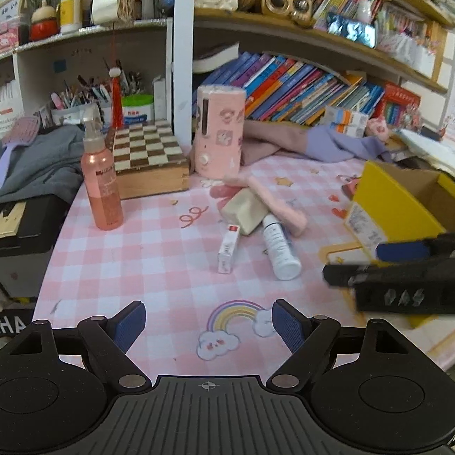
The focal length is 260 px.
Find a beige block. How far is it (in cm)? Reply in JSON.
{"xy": [244, 209], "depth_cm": 33.6}
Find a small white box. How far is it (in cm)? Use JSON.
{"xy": [229, 248], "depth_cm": 29.8}
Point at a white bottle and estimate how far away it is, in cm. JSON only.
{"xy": [280, 246], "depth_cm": 30.1}
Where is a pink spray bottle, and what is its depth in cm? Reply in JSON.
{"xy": [102, 181], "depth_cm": 30.4}
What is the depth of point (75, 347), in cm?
8.3
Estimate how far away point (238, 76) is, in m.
0.576
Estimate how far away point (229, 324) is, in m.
0.258
